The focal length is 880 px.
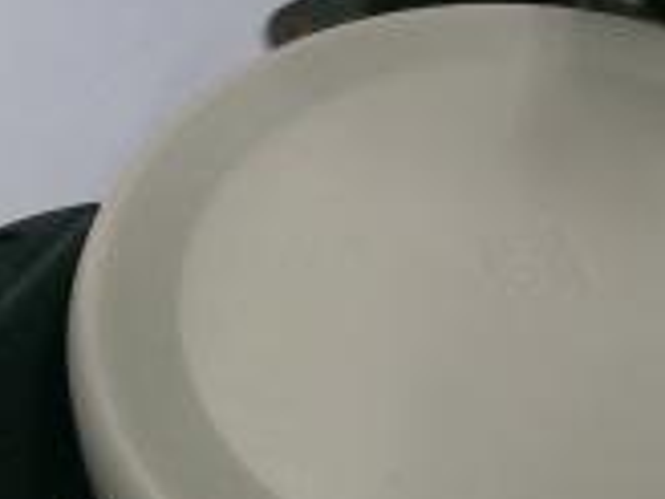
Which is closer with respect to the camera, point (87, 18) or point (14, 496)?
point (14, 496)

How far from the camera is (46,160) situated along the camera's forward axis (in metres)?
0.327

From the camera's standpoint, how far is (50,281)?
85 millimetres

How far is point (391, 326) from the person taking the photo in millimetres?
74

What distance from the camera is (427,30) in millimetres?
99

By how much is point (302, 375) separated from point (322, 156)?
0.025 m

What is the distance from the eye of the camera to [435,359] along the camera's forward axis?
2.83 inches

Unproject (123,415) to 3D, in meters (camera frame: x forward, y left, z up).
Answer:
(0.071, 0.016, -0.013)

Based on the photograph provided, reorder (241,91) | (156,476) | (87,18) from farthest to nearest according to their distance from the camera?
(87,18), (241,91), (156,476)

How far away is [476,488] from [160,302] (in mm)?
32

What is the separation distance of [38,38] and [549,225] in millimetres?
326

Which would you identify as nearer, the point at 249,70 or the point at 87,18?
the point at 249,70

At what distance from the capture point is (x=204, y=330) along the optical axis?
76mm

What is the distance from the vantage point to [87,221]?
9.2 centimetres

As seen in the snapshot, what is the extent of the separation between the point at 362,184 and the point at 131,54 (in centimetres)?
29.4

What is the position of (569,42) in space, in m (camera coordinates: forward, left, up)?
(0.097, -0.026, 0.023)

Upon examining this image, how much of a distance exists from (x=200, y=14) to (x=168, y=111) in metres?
0.056

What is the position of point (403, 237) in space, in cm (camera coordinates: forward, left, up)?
(8.1, -0.7, 0.1)

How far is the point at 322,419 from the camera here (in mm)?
69

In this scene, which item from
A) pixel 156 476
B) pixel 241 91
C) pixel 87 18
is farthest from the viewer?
pixel 87 18

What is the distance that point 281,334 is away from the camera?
0.246 ft

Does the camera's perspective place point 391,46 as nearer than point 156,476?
No
